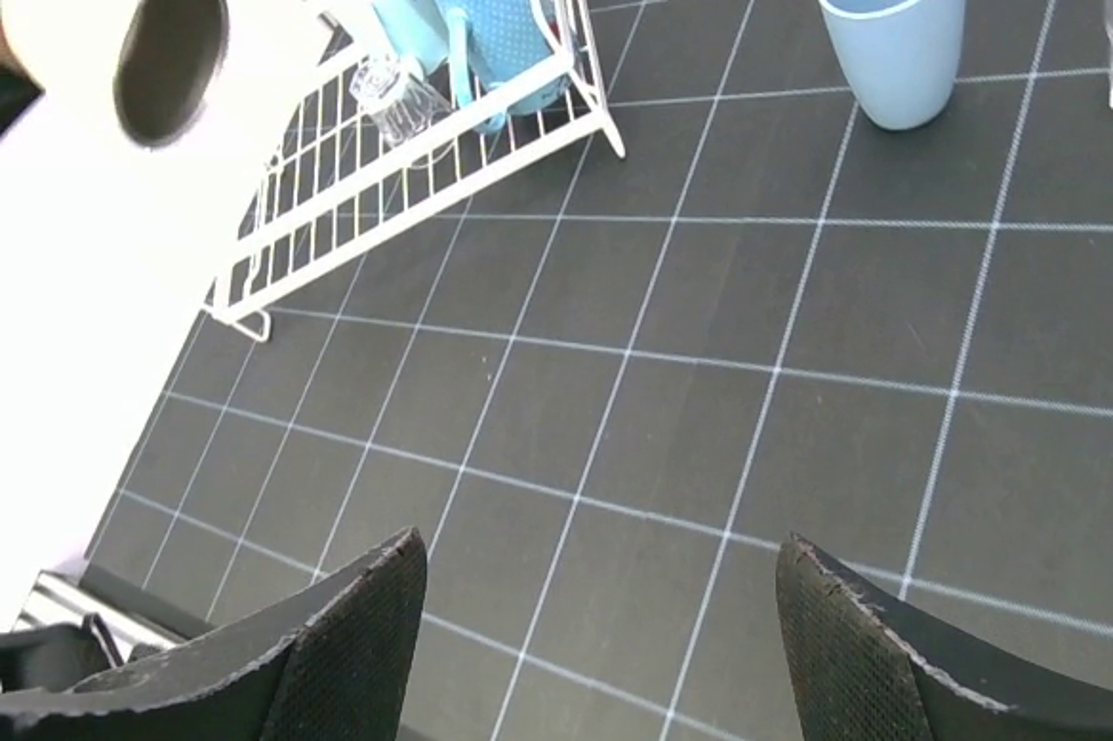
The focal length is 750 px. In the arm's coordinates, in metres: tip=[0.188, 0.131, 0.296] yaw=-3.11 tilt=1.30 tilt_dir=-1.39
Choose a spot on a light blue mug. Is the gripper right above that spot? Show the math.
Light blue mug: pixel (896, 46)
Spot straight below the gripper: (858, 679)
Gap right in the image ~ 0.073 m
Gap up in the image ~ 0.329 m
Image right, in the arm's axes = (cos(yaw), sin(yaw)) = (cos(-3.11), sin(-3.11)) = (-1.000, -0.032)
Image up, in the arm's axes = (-sin(yaw), cos(yaw)) = (0.032, -1.000)
Move = gap right * image right + gap up * image up = 0.073 * (-1.000, -0.032) + 0.329 * (0.032, -1.000) = (-0.062, -0.331) m
New position = tip + move = (0.188, 0.131) + (-0.062, -0.331) = (0.126, -0.200) m
Distance to move = sqrt((-0.062)**2 + (-0.331)**2) = 0.337 m
Lined up (within 0.02 m)? 0.337 >= 0.02, so no
